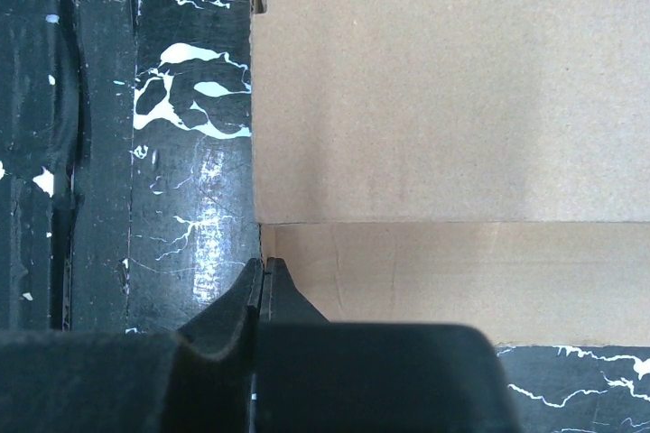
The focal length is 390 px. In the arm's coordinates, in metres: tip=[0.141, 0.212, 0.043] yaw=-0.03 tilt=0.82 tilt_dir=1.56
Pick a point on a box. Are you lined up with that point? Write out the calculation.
Box: pixel (461, 117)
Going straight down, the gripper lands at: (269, 254)
Offset right in the picture ≈ 0.060 m
Offset up in the picture ≈ 0.049 m
Picture right, in the arm's axes = (cos(yaw), sin(yaw)) = (cos(-0.03), sin(-0.03)) = (1.000, -0.030)
Picture up, in the arm's axes = (-sin(yaw), cos(yaw)) = (0.030, 1.000)
Move = offset right × picture right + offset up × picture up = 0.060 × (1.000, -0.030) + 0.049 × (0.030, 1.000) = (0.061, 0.047) m
Goal = tip + move = (0.141, 0.212) + (0.061, 0.047) = (0.202, 0.259) m
Length of the move = √(0.061² + 0.047²) = 0.077 m
Lined up (within 0.02 m)? 0.077 ≥ 0.02, so no
